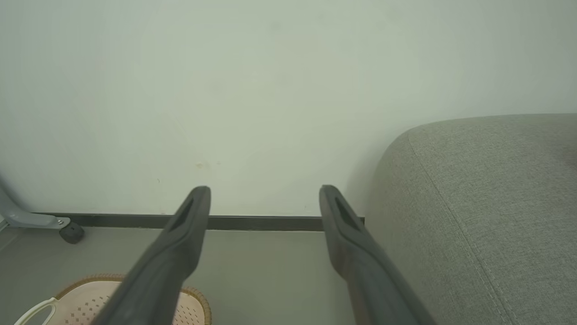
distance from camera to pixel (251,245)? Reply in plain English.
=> 27.4 inches, roughly.
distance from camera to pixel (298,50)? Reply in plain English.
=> 19.6 inches, roughly.
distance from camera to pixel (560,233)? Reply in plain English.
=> 9.0 inches, roughly.
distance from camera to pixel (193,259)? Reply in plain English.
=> 3.5 inches, roughly.
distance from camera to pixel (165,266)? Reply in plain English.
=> 2.9 inches, roughly.
